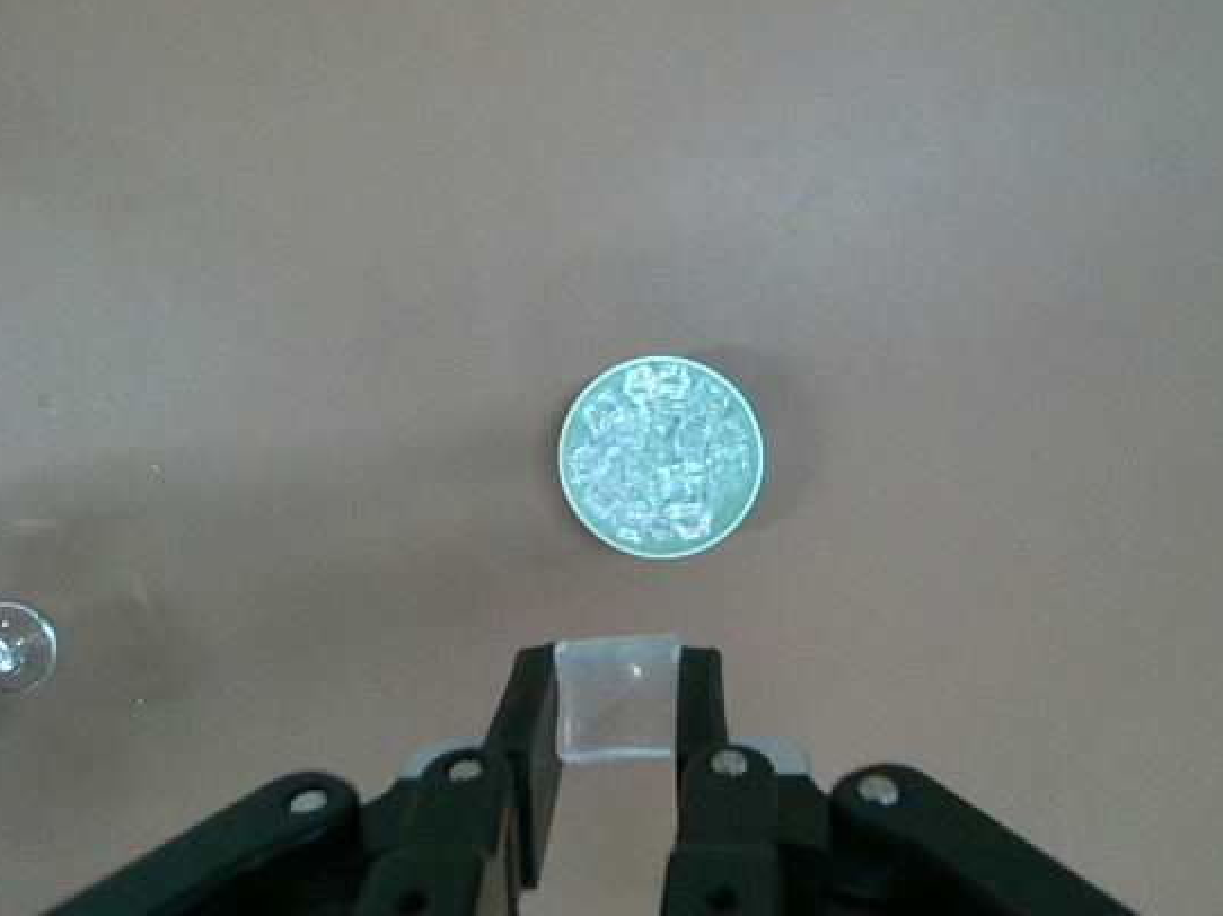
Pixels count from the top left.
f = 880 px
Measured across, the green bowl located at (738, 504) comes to 5 in.
